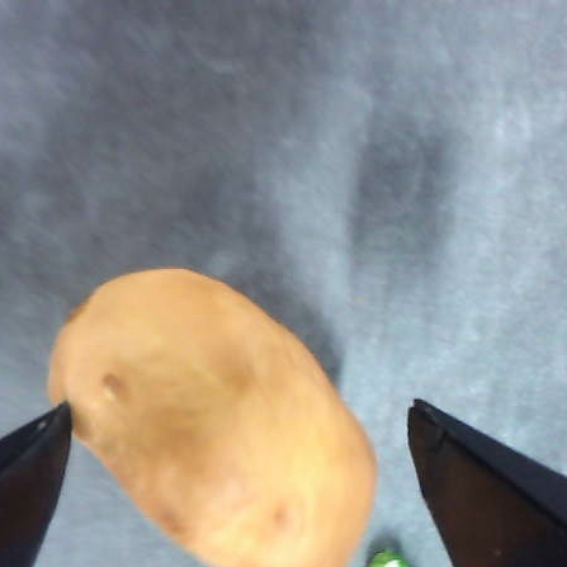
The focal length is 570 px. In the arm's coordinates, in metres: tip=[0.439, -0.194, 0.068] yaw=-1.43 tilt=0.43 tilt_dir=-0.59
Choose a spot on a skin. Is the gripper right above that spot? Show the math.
Skin: pixel (213, 431)
Where the gripper would land: (241, 421)
Error right in the image ~ -0.008 m
Error up in the image ~ 0.000 m
Image right, in the arm's axes = (cos(yaw), sin(yaw)) = (cos(-1.43), sin(-1.43)) = (0.140, -0.990)
Image up, in the arm's axes = (-sin(yaw), cos(yaw)) = (0.990, 0.140)
Move = error right * image right + error up * image up = -0.008 * (0.140, -0.990) + 0.000 * (0.990, 0.140) = (-0.001, 0.008) m
Goal = tip + move = (0.439, -0.194) + (-0.001, 0.008) = (0.438, -0.186) m
Length of the move = sqrt((-0.001)**2 + 0.008**2) = 0.008 m
Lined up (within 0.02 m)? 0.008 < 0.02, so yes
